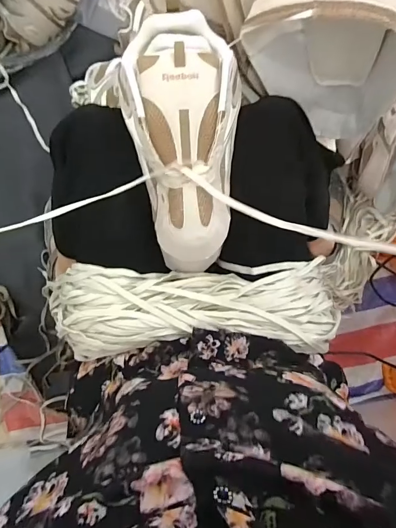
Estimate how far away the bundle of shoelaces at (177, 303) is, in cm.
46.0
